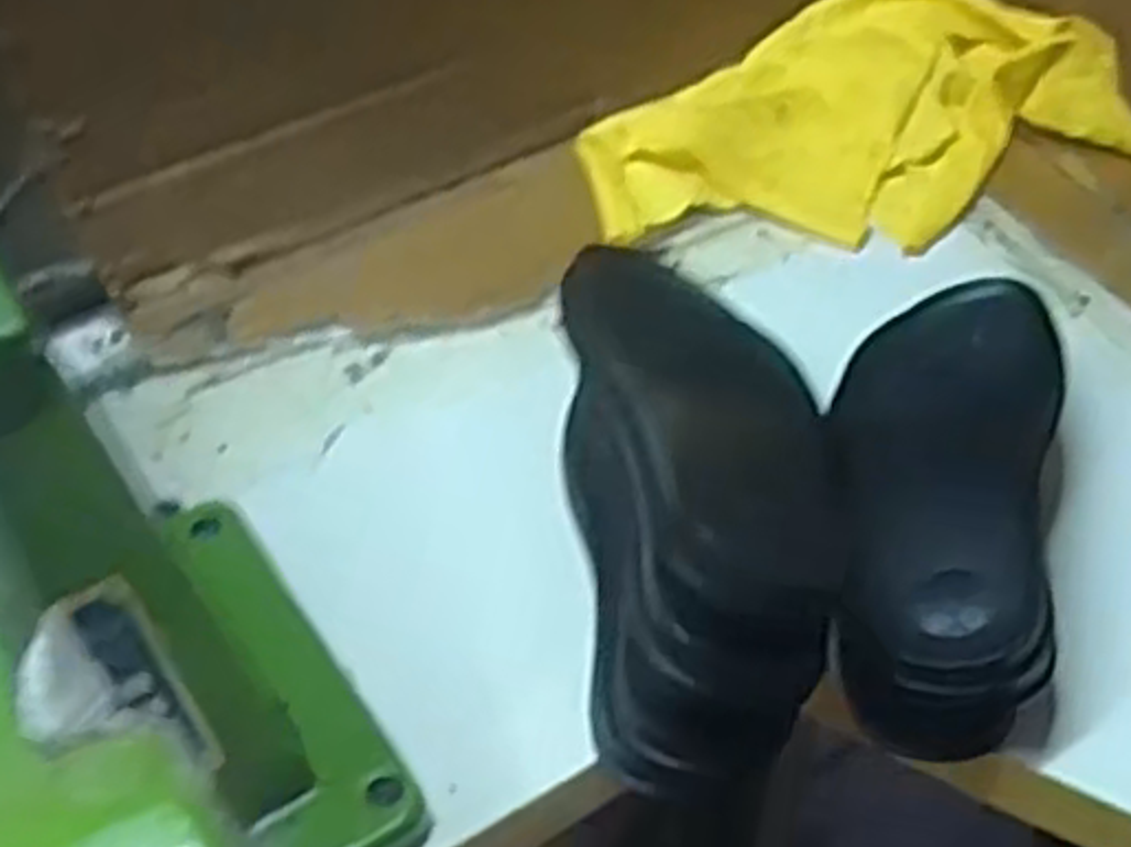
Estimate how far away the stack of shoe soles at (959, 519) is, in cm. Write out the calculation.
Edge pixels: (947, 287), (944, 762)
Real span ≈ 19.4 cm
Apparent span = √((947 - 944)² + (762 - 287)²) = 475 px
Focal length ≈ 1360 px
Depth = focal length · real span / apparent span = 1360 · 19.4 / 475 = 55.5 cm
